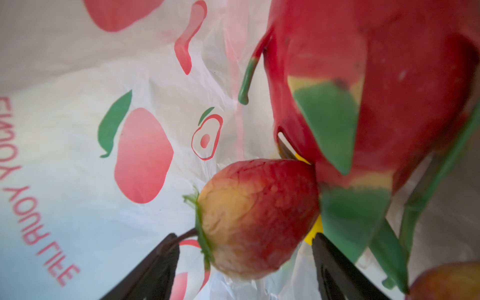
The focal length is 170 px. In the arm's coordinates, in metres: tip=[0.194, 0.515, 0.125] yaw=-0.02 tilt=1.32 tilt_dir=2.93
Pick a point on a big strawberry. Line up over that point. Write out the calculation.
Big strawberry: pixel (255, 203)
Where the gripper would land: (242, 242)
Offset right in the picture ≈ 0.004 m
Offset up in the picture ≈ 0.025 m
Picture right, in the arm's axes = (cos(yaw), sin(yaw)) = (cos(-0.02), sin(-0.02)) = (1.000, -0.020)
Picture up, in the arm's axes = (-sin(yaw), cos(yaw)) = (0.020, 1.000)
Move = offset right × picture right + offset up × picture up = 0.004 × (1.000, -0.020) + 0.025 × (0.020, 1.000) = (0.005, 0.025) m
New position = tip + move = (0.194, 0.515) + (0.005, 0.025) = (0.199, 0.540) m
Distance to move = √(0.005² + 0.025²) = 0.025 m
Lined up before the move (within 0.02 m)? 0.025 ≥ 0.02, so no
